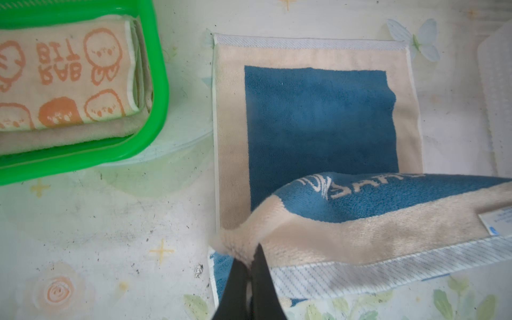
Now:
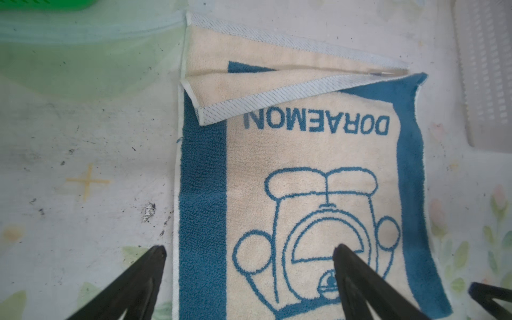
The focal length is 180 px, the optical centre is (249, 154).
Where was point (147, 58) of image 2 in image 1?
[193, 161]
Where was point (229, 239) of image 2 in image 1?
hidden
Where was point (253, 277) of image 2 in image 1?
out of view
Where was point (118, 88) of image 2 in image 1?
[176, 185]
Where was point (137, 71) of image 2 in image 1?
[188, 171]
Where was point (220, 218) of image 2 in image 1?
hidden
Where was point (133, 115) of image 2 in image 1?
[186, 203]
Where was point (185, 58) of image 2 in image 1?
[218, 156]
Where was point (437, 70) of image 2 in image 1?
[457, 122]
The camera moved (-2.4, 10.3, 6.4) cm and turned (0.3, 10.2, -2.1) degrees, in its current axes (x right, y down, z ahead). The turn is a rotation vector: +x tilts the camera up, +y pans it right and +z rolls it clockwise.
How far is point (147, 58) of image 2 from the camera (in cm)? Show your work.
Match in image 1: (193, 161)
Lens distortion: small, but non-square pixels can throw off triangulation
Depth by eye ≈ 19.1 cm
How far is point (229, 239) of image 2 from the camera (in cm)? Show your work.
Match in image 1: hidden, so can't triangulate
Depth by eye ≈ 19.5 cm
